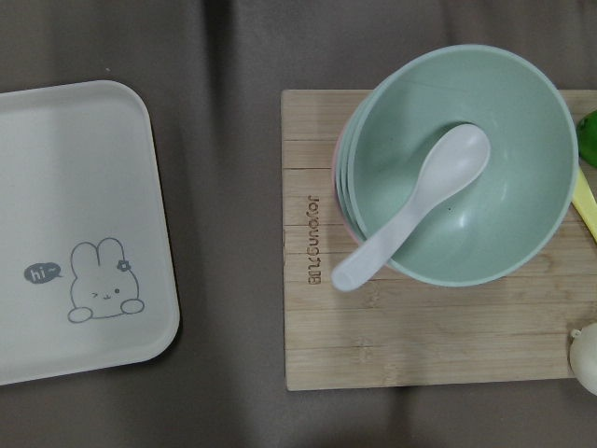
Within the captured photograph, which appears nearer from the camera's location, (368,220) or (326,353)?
(368,220)

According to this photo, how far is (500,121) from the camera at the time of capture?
274 millimetres

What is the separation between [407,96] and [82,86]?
256 mm

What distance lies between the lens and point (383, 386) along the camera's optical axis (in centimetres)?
35.1

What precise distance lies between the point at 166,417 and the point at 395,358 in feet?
0.619

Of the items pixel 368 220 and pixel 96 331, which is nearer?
pixel 368 220

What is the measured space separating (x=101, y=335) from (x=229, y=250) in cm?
12.1

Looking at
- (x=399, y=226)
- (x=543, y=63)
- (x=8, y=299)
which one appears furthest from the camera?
(x=543, y=63)

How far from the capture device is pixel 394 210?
0.922ft

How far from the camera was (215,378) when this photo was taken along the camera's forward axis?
1.135 ft

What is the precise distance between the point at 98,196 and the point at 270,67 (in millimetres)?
173

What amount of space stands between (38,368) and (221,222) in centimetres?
18.2

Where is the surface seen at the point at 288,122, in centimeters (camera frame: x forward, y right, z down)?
(34.0, -0.9, -7.9)

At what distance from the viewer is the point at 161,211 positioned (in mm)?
346

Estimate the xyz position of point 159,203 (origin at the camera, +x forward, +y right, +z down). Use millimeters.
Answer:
(345, -112, -15)

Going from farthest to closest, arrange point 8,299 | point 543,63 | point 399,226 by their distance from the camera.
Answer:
point 543,63 > point 8,299 > point 399,226

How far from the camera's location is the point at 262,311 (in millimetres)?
349

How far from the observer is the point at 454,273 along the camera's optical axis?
0.262 metres

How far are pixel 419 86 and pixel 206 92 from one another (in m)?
0.178

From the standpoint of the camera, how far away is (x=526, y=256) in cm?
25.3

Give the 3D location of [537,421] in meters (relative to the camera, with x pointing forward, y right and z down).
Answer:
(0.357, 0.198, 0.165)

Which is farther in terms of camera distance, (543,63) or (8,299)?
(543,63)

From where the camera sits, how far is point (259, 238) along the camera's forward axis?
351mm
